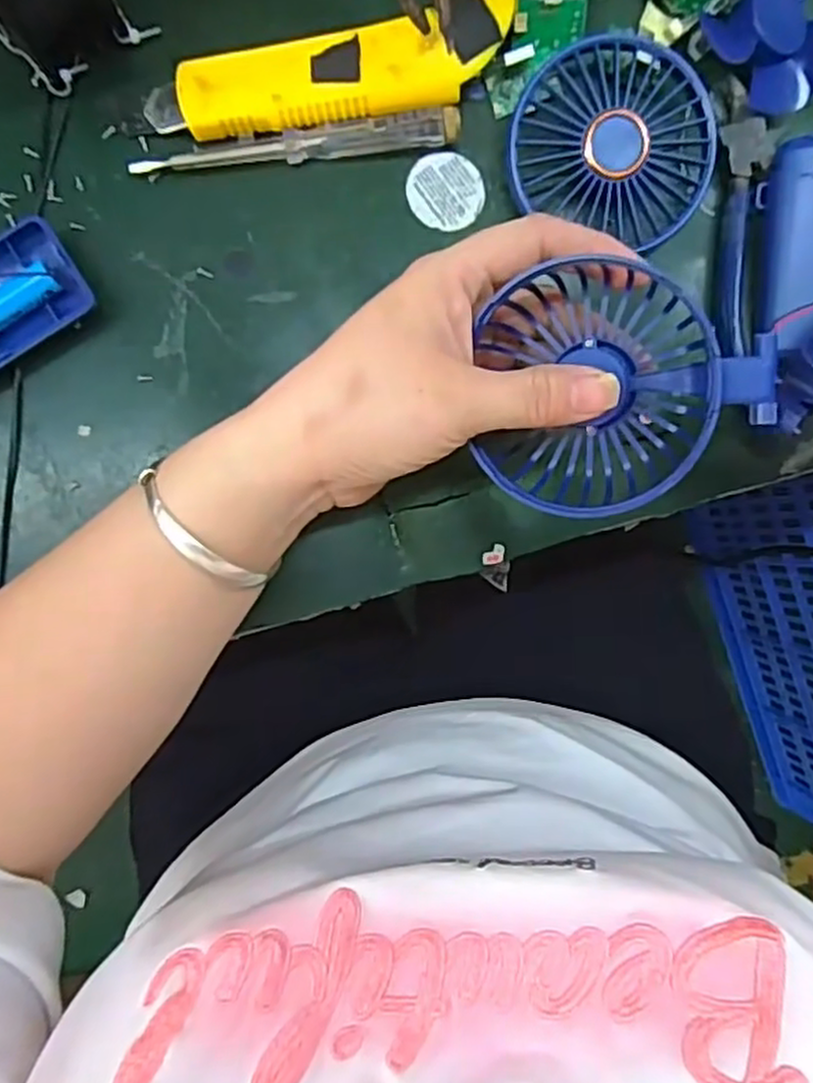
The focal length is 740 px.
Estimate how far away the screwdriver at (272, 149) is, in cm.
31.5
